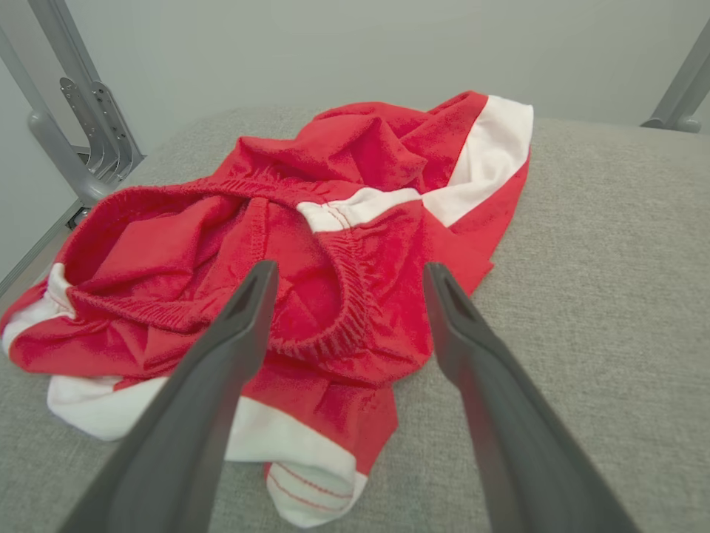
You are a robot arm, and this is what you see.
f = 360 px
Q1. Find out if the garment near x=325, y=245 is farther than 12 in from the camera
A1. No.

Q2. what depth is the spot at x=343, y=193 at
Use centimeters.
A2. 18.5 cm.

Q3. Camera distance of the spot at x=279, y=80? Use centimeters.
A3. 60.6 cm.

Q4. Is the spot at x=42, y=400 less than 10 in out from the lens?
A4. Yes.

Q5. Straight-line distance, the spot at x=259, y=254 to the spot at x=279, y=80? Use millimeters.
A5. 543 mm.

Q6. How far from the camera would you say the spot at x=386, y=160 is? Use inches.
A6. 8.0 in.

